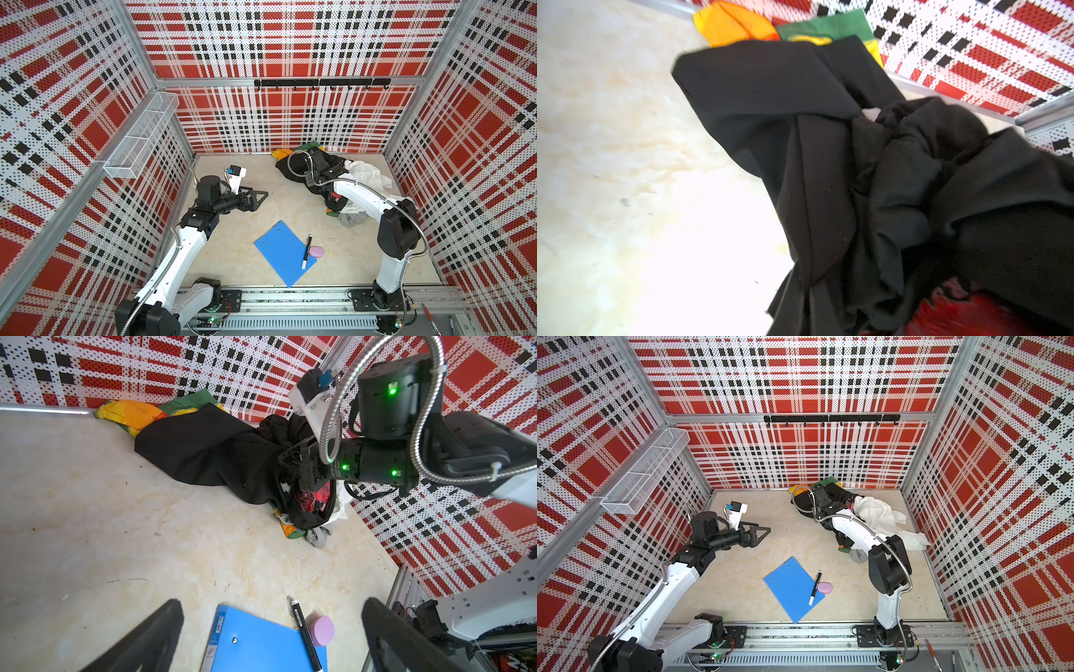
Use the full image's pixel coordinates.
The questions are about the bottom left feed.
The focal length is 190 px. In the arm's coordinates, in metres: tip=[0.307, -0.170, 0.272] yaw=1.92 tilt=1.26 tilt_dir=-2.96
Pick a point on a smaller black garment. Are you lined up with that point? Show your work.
Smaller black garment: at (307, 510)
Going straight down, the gripper lands at: (186, 663)
Error right in the image ≈ 0.178 m
Error up in the image ≈ 0.255 m
Image right, in the arm's axes = (cos(yaw), sin(yaw)) = (cos(1.92), sin(1.92)) = (-0.342, 0.940)
Image up, in the arm's axes = (-sin(yaw), cos(yaw)) = (-0.940, -0.342)
Move = error right * image right + error up * image up = 0.178 * (-0.342, 0.940) + 0.255 * (-0.940, -0.342) = (-0.301, 0.080) m
Target = tip + move = (0.307, -0.170) + (-0.301, 0.080) = (0.006, -0.090) m
Distance to move = sqrt((-0.301)^2 + 0.080^2) = 0.311 m
Lined up (within 0.02 m)? 0.311 >= 0.02, so no
